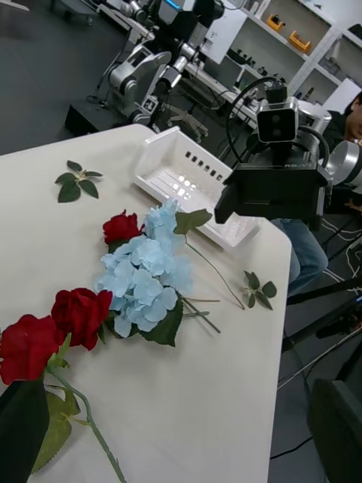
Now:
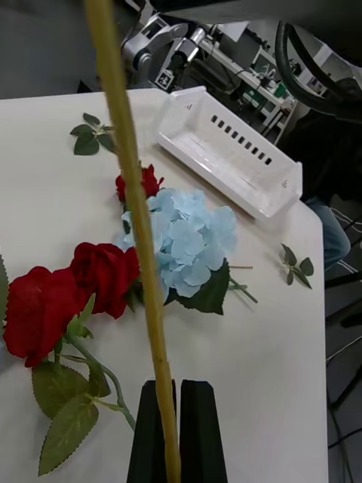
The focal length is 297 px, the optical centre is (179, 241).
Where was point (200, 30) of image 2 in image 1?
[183, 58]
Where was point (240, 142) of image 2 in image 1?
[212, 174]
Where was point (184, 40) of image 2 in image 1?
[167, 68]
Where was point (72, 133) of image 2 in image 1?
[56, 182]
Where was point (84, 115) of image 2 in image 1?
[68, 162]
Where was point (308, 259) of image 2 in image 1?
[270, 282]
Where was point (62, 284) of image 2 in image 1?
[44, 328]
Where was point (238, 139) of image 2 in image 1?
[210, 172]
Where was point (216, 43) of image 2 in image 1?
[201, 63]
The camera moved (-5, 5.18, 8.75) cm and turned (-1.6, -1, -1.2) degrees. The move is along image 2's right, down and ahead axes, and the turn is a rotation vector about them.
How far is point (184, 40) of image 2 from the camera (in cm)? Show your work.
Match in image 1: (167, 68)
Lens distortion: small
Without the rotation = (167, 68) rotated by (1.6, 1, 1.2) degrees = (176, 57)
Parallax in y = 57 - 40 = 17 px
Pixels from centre = 57 - 241 = -184 px
Depth = (focal length × move down - pixels from centre × move ahead) / parallax = (297 × 5.18 - (-184) × 8.75) / 17 = (1538.46 - (-1610)) / 17 = 3148.46 / 17 = 185.2 cm
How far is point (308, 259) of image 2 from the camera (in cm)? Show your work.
Match in image 1: (270, 282)
Lens distortion: small
Without the rotation = (270, 282) rotated by (1.6, 1, 1.2) degrees = (275, 276)
Parallax in x = 275 - 308 = -33 px
Pixels from centre = 275 - 179 = 96 px
Depth = (focal length × move right - pixels from centre × move ahead) / parallax = (297 × (-5) - 96 × 8.75) / (-33) = (-1485 - 840) / (-33) = -2325 / (-33) = 70.5 cm
